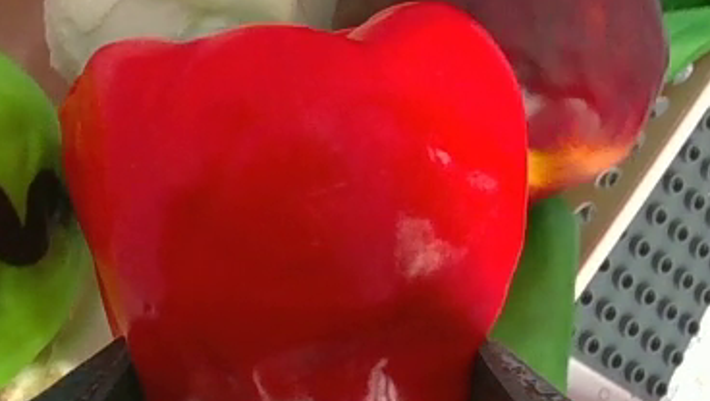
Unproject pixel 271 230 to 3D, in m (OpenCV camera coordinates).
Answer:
(-0.012, 0.004, 0.113)

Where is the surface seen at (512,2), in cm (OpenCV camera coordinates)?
(3.1, -3.9, 16.9)

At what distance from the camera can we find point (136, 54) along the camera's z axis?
121mm

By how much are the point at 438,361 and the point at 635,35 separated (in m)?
0.09

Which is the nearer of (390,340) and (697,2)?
(390,340)

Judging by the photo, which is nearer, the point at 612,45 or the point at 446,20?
the point at 446,20

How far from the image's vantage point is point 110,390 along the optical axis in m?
0.11

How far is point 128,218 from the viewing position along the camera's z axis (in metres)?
0.12

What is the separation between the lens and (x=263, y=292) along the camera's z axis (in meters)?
0.12

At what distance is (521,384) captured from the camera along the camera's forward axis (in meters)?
0.12

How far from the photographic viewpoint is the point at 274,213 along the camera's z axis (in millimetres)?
113

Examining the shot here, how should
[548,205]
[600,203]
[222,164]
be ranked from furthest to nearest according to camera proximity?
[600,203] > [548,205] > [222,164]

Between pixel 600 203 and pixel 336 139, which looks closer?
pixel 336 139

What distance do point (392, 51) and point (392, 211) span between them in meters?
0.03

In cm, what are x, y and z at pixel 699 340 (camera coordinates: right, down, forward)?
(16.6, 6.8, 40.3)

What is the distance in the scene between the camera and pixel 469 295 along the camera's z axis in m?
0.13

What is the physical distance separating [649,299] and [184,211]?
30.3 cm

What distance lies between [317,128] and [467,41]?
3.1 cm

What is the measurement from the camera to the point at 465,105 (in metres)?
0.12

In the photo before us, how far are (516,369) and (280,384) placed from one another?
35 mm

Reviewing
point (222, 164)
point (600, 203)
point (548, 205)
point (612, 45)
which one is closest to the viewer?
point (222, 164)

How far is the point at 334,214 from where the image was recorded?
0.11 meters

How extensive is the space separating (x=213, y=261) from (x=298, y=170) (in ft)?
0.06
